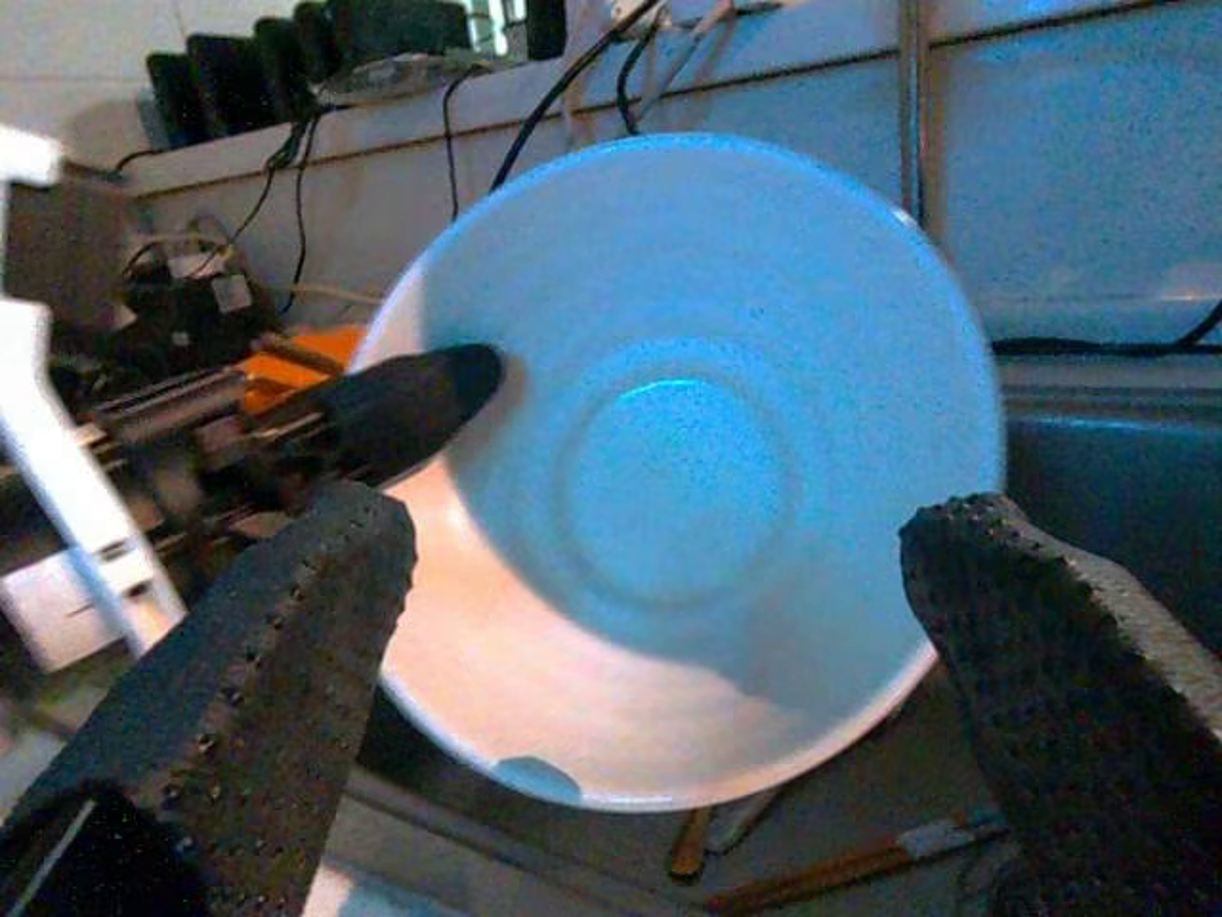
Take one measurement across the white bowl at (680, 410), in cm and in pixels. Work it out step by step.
Actual size ≈ 16.7 cm
Edges: (658, 138), (713, 801)
Apparent size = √((713 − 658)² + (801 − 138)²) = 665 px
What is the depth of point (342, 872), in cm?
20.4
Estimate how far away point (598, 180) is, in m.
0.212
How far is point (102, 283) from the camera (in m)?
0.166
